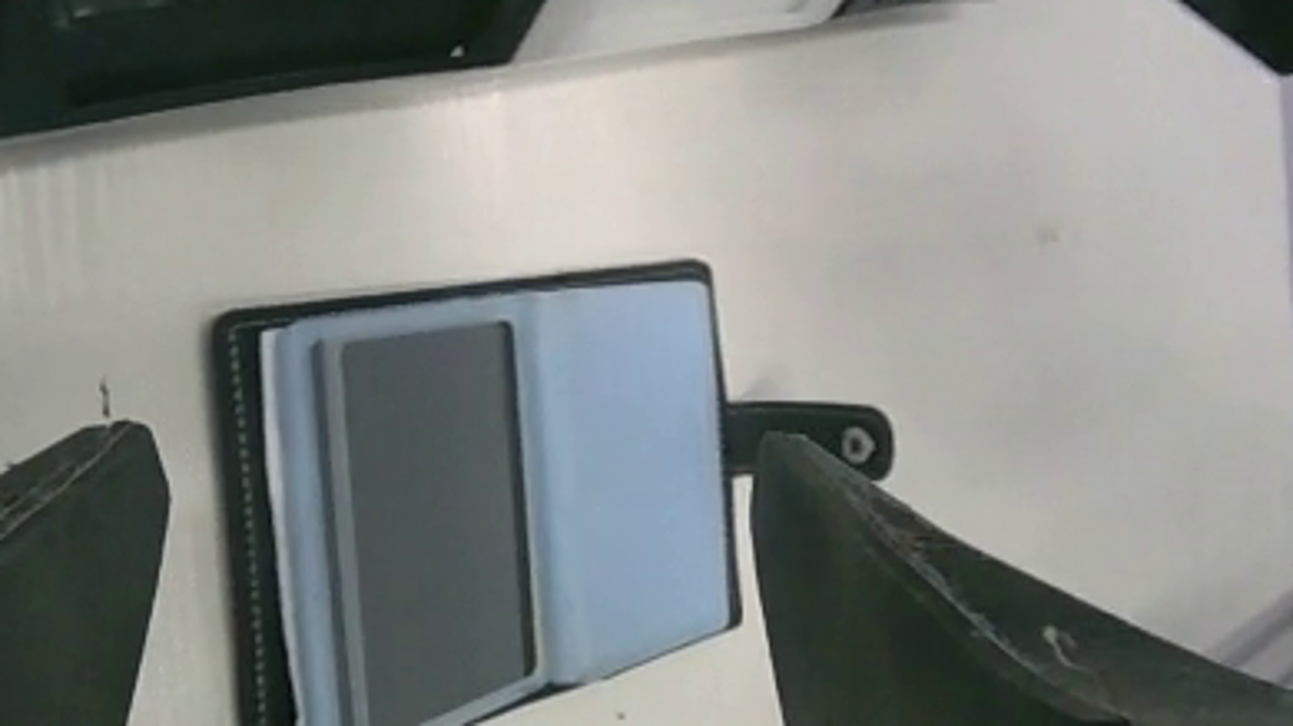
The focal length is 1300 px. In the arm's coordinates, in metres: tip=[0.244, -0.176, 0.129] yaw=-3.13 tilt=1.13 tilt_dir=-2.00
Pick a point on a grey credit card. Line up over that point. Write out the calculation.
Grey credit card: pixel (422, 409)
Going straight down, the gripper lands at: (34, 421)
Gap right in the image ≈ 0.085 m
Gap up in the image ≈ 0.002 m
Image right, in the arm's axes = (cos(yaw), sin(yaw)) = (cos(-3.13), sin(-3.13)) = (-1.000, -0.012)
Image up, in the arm's axes = (-sin(yaw), cos(yaw)) = (0.012, -1.000)
Move = gap right × image right + gap up × image up = 0.085 × (-1.000, -0.012) + 0.002 × (0.012, -1.000) = (-0.085, -0.003) m
Goal = tip + move = (0.244, -0.176) + (-0.085, -0.003) = (0.159, -0.179) m
Length of the move = √((-0.085)² + (-0.003)²) = 0.085 m
Lined up already (within 0.02 m)? 0.085 ≥ 0.02, so no
